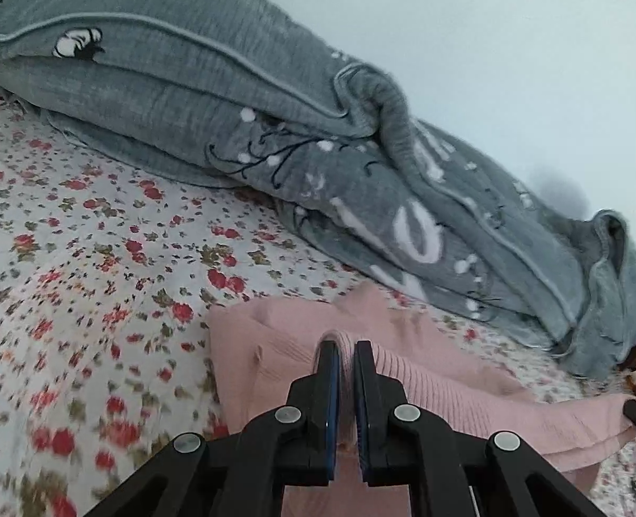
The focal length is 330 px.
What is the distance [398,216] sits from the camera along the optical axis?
15.69 inches

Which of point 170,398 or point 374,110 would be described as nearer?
point 170,398

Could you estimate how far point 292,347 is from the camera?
242 millimetres

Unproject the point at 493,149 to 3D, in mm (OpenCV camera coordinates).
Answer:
(425, -272, 675)

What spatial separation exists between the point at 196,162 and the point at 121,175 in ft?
0.330

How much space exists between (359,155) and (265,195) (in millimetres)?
161

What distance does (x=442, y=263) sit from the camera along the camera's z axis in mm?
436

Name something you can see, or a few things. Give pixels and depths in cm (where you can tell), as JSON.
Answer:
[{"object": "rumpled grey blanket", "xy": [254, 111], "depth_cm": 35.0}, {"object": "floral bedsheet", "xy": [59, 243]}]

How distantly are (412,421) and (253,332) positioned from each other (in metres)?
0.183

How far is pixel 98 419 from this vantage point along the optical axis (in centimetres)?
14.9

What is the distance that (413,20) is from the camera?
1.695 feet

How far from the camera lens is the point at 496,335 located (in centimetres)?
47.9

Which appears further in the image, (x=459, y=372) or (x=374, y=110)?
(x=374, y=110)

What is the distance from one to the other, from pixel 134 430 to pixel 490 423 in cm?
20.8

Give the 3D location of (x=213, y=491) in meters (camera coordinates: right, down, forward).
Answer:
(-0.027, 0.057, 0.061)

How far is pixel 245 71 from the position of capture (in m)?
0.321

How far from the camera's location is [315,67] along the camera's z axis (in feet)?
1.274

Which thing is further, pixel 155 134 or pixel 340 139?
pixel 340 139
